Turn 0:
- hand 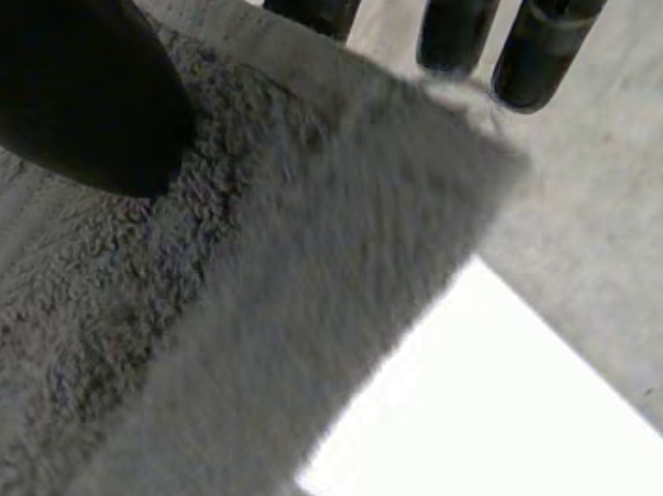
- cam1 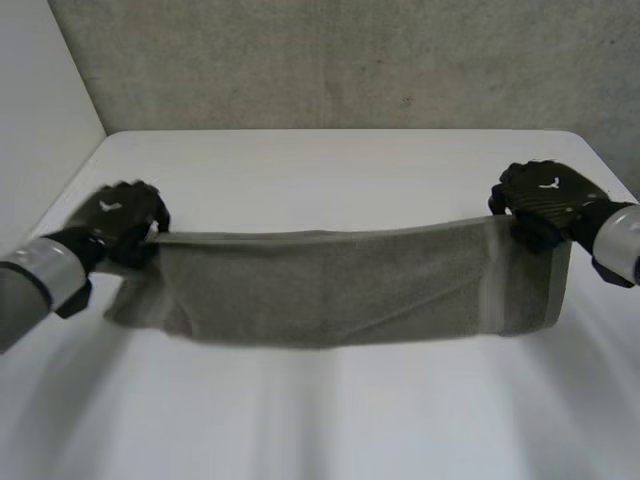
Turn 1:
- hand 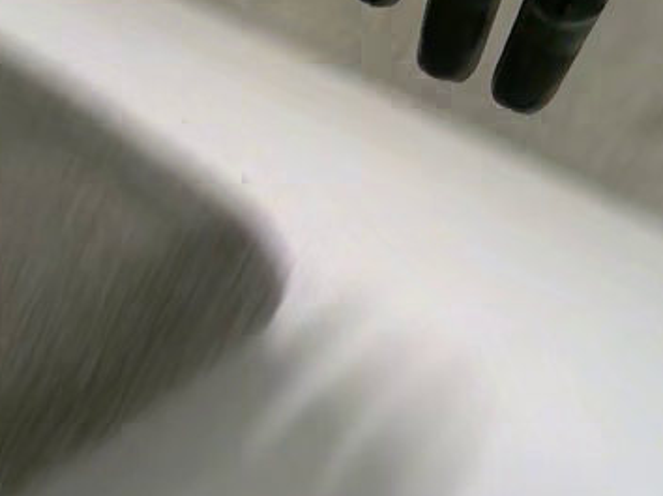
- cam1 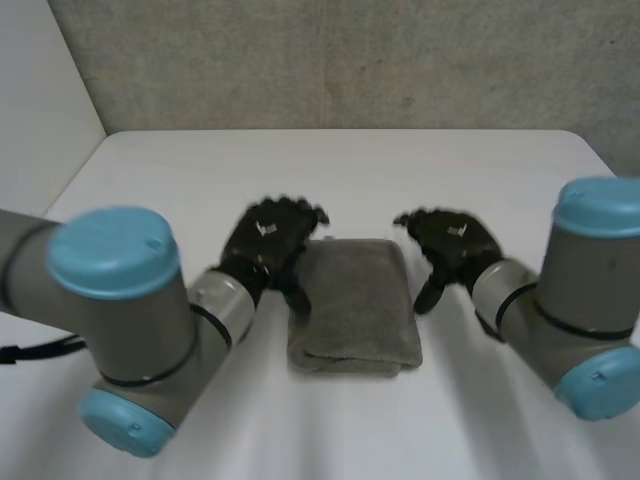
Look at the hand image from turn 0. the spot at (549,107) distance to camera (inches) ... 24.7
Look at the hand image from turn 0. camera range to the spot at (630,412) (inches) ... 24.0
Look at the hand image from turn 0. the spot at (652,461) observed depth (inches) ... 22.6
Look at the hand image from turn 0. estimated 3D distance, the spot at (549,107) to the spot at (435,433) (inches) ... 12.3
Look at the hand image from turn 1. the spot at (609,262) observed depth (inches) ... 20.6
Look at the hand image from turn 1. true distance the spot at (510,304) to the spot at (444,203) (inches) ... 4.3
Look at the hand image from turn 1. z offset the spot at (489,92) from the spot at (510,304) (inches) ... 9.6
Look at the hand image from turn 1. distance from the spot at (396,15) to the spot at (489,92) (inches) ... 4.3
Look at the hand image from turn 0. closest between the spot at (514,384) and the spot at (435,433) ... spot at (435,433)
